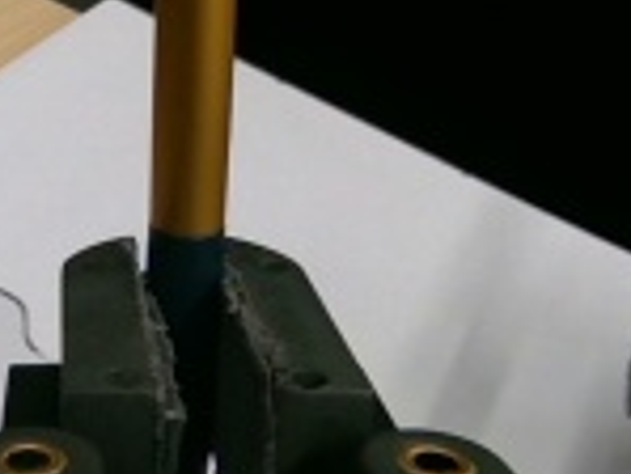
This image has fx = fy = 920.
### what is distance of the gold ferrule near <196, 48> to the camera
That's 8.9 cm.

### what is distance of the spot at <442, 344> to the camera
That's 46.4 cm.

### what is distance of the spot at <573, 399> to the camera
That's 47.0 cm.

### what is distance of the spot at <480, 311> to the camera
That's 49.3 cm.

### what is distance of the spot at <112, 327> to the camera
That's 8.5 cm.

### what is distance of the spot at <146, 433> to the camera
That's 7.6 cm.

